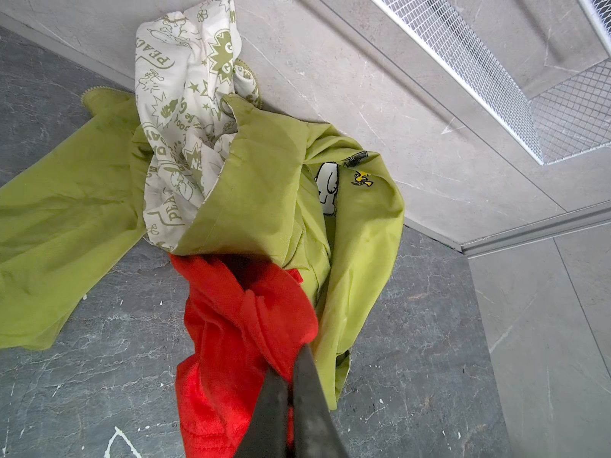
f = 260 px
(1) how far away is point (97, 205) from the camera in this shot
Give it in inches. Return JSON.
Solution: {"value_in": 10.3}
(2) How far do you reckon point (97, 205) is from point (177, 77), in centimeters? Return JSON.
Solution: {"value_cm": 15.3}
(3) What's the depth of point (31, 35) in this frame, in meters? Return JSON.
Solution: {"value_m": 0.303}
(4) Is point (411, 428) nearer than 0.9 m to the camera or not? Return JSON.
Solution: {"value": true}
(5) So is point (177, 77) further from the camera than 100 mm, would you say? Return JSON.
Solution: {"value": true}
